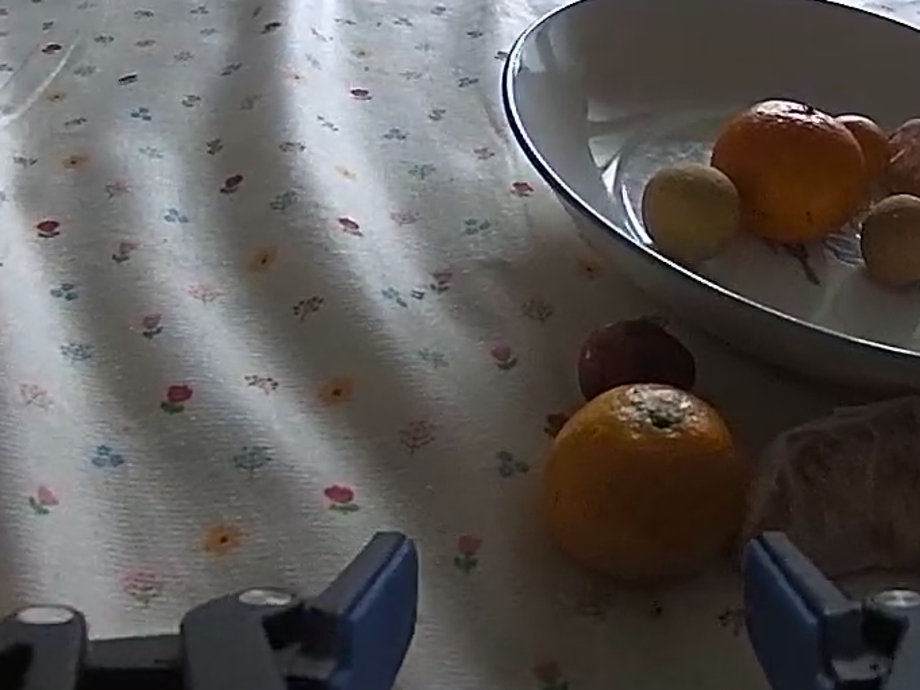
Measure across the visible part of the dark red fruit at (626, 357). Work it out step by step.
Real size ≈ 2.5 cm
Endpoints: (577, 362), (690, 352)
Size in the image = √((690 − 577)² + (362 − 352)²) = 113 px
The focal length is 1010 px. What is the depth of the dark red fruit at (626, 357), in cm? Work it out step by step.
Distance = focal length × real size / size in the image = 1010 × 2.5 / 113 = 22.3 cm
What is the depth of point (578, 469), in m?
0.185
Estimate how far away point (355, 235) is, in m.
0.257
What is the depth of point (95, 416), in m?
0.203
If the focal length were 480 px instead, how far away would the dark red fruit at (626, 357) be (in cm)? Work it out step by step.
Distance = focal length × real size / size in the image = 480 × 2.5 / 113 = 10.6 cm
